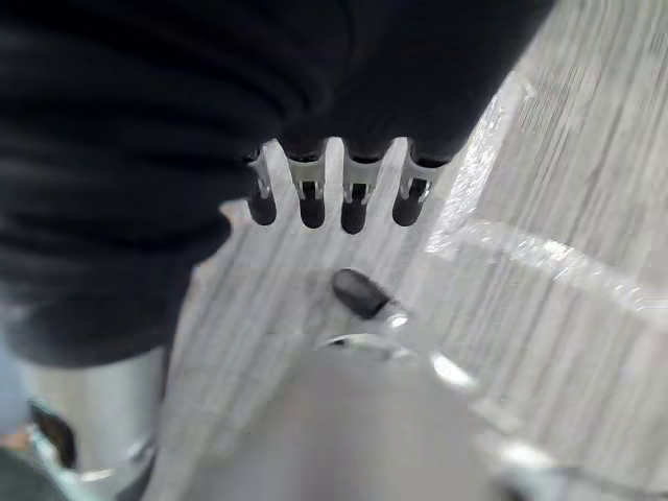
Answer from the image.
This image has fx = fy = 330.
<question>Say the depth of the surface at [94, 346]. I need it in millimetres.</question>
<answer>The camera is 92 mm from the surface at [94, 346].</answer>
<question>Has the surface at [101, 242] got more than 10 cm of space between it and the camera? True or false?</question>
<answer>false</answer>
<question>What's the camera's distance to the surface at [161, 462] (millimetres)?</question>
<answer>The surface at [161, 462] sits about 658 mm away.</answer>
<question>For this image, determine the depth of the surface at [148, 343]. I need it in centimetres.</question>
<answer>Around 9.6 cm.</answer>
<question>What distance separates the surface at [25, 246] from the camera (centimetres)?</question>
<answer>That's 6.7 cm.</answer>
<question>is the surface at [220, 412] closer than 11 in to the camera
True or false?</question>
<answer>false</answer>
